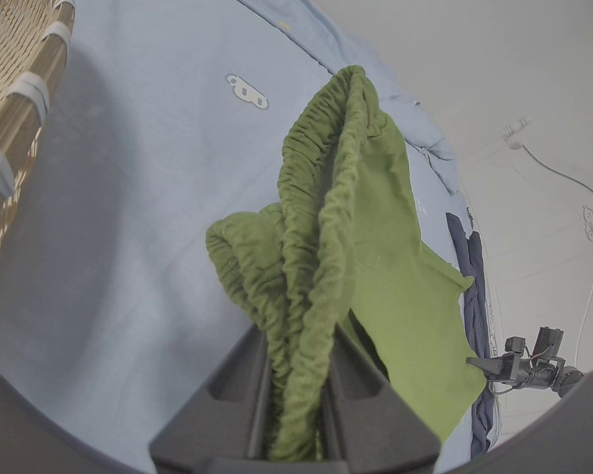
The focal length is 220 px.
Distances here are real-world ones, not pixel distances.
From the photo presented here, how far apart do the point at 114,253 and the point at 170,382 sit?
69 mm

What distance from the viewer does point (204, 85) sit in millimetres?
151

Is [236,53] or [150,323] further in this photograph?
[236,53]

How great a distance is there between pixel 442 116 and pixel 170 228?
180.9 cm

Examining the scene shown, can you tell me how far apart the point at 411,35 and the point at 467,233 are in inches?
46.97

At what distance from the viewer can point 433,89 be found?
1.14m

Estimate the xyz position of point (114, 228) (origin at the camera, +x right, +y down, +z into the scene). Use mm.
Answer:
(-93, -1, 90)

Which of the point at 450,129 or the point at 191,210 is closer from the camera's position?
the point at 191,210

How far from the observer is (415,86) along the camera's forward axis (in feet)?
3.80

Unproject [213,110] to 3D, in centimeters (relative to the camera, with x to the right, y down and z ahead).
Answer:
(-6.9, -10.2, 15.1)

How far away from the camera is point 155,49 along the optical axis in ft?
0.41

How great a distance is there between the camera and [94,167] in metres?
0.09

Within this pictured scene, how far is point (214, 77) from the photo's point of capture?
0.16 metres

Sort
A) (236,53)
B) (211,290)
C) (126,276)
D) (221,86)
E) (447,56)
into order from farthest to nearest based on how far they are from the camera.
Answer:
(447,56) → (236,53) → (221,86) → (211,290) → (126,276)

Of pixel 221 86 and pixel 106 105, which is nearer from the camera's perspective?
pixel 106 105

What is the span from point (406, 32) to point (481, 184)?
1000 mm

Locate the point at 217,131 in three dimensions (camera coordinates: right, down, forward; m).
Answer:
(-0.061, -0.080, 0.149)

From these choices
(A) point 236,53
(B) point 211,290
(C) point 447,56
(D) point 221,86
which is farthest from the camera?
(C) point 447,56

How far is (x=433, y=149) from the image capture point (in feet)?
2.15

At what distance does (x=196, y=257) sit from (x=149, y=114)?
0.10 m

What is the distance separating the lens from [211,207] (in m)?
0.13

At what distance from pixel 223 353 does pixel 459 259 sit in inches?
24.49

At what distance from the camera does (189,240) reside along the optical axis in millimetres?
116
